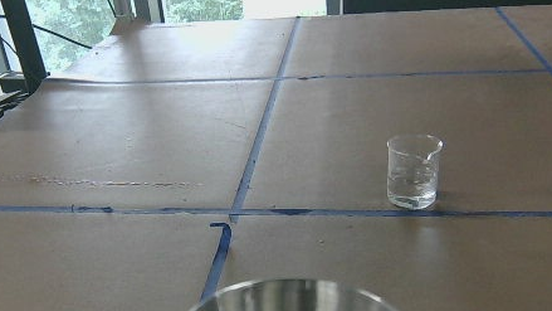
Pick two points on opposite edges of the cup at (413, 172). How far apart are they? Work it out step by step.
Real size ≈ 4.6 cm
Opposite edges: (387, 172), (438, 172)
Size in the image = 438 - 387 = 51 px
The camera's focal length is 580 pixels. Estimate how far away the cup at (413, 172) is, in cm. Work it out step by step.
Distance from the camera = focal length × real size / size in the image = 580 × 4.6 / 51 = 52.3 cm
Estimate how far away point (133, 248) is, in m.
0.542
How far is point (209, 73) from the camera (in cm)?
96.8
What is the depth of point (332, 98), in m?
0.827
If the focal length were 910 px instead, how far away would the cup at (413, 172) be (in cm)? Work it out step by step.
Distance from the camera = focal length × real size / size in the image = 910 × 4.6 / 51 = 82.1 cm
